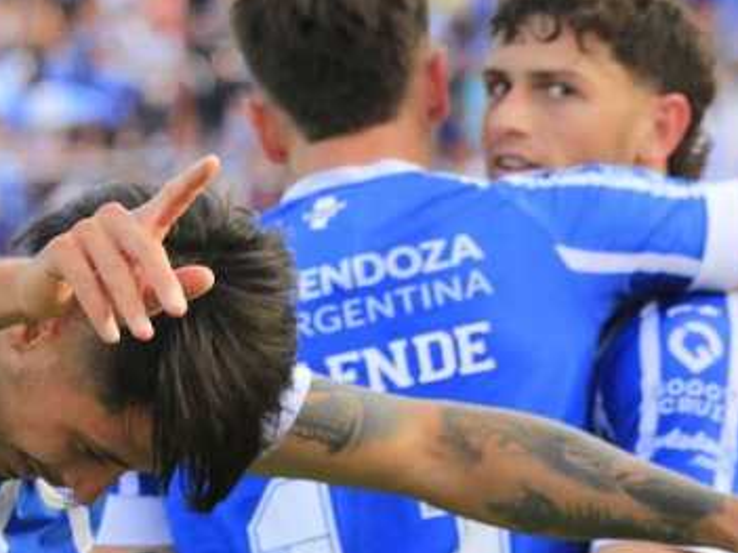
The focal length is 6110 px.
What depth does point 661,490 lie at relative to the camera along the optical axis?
24.9ft

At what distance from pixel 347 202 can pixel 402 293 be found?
0.23m

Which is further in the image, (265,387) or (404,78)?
(404,78)

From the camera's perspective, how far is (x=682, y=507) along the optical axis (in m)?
7.57

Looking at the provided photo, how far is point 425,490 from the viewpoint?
746cm

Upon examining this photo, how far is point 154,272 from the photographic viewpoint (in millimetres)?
5688

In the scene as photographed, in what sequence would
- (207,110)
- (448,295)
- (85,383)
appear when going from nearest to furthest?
(85,383) < (448,295) < (207,110)

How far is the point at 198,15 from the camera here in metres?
50.2

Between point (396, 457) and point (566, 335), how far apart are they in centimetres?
85

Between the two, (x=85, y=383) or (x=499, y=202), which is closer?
(x=85, y=383)

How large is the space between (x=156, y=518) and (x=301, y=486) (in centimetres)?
51

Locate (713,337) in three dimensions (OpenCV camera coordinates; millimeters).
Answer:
(465, 82, 8258)

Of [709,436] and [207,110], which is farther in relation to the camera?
[207,110]

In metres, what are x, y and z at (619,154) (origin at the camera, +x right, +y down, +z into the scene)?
(0.37, -0.18, 9.07)

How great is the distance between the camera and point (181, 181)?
5.86m

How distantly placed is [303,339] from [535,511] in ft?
2.89

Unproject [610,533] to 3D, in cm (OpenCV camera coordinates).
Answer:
(30, 32, 758)

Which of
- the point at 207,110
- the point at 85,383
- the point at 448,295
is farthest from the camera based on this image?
the point at 207,110

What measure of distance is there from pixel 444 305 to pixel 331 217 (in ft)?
0.86

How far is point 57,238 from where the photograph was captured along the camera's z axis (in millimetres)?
5799

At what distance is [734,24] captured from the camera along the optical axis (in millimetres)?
44365

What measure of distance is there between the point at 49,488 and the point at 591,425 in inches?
54.8

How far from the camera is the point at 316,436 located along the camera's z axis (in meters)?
7.25
